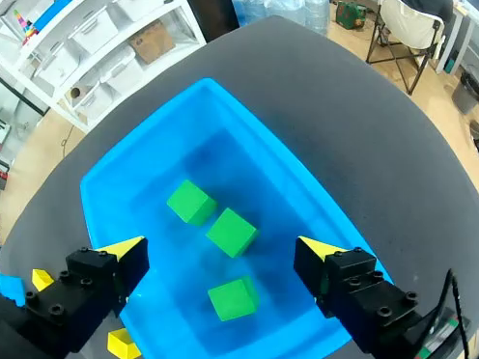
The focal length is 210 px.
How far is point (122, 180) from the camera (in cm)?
19.6
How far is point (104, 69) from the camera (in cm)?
111.7
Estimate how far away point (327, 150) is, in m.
0.192
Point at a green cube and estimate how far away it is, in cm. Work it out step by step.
Position in the image: (232, 233)
Endpoints: (216, 221), (247, 246)
Span in the image = √((247 − 216)² + (246 − 221)²) = 40 px
Physical span ≈ 3.1 cm
Depth = focal length × physical span / span in the image = 210 × 3.1 / 40 = 16.3 cm
